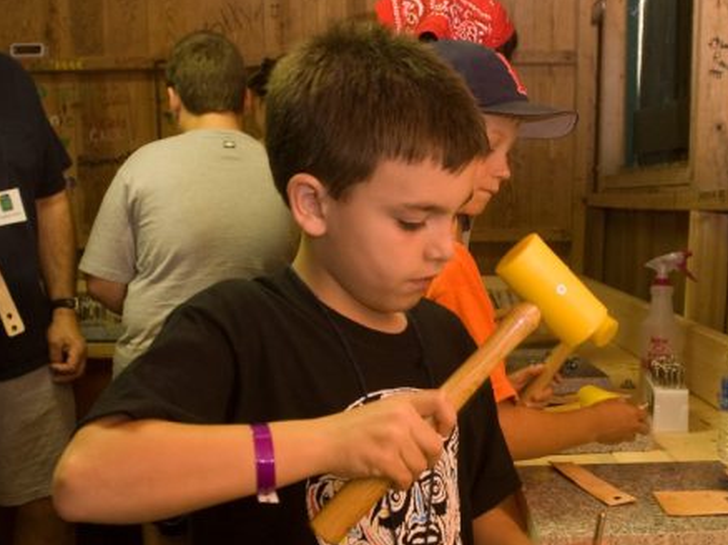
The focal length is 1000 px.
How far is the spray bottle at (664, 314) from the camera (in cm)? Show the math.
Endpoints: (671, 252), (664, 367)
Physical size ~ 31.1 cm
Size in the image = sqrt((671 - 664)**2 + (367 - 252)**2) = 115 px
Distance = focal length * physical size / size in the image = 1000 * 31.1 / 115 = 270.4 cm
